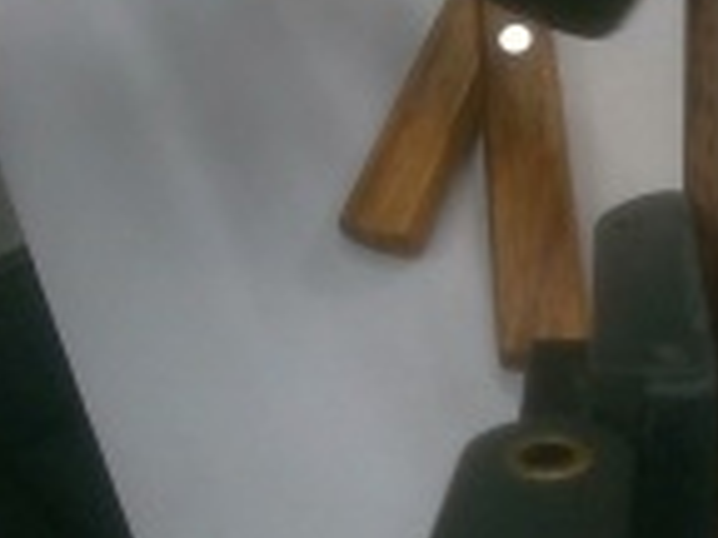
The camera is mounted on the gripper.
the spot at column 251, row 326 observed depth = 8.4 inches
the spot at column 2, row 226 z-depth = 44.5 inches
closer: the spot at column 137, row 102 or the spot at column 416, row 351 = the spot at column 416, row 351
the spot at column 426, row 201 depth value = 8.0 inches
